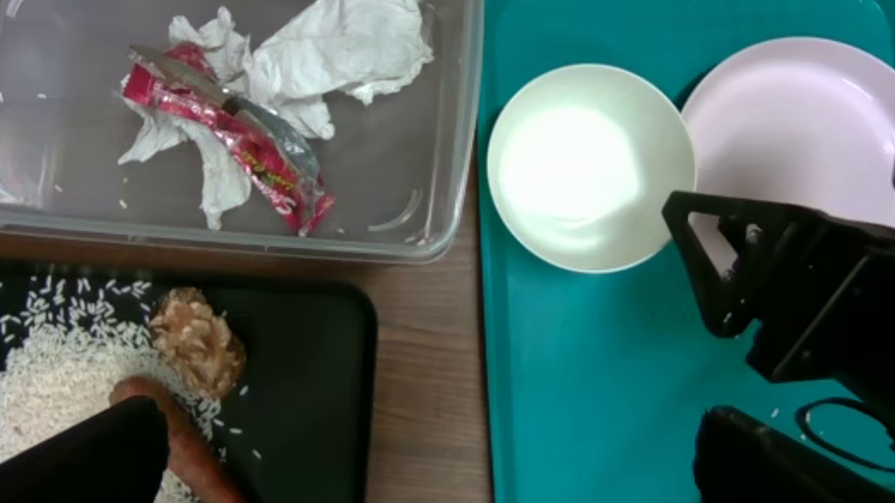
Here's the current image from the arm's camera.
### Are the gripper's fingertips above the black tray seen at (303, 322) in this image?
No

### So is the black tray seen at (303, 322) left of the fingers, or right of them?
Left

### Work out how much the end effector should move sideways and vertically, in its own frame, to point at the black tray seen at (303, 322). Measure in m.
Left by 0.080 meters / down by 0.131 meters

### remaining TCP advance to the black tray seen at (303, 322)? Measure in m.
~0.214 meters

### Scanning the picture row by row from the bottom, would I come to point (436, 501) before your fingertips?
Yes

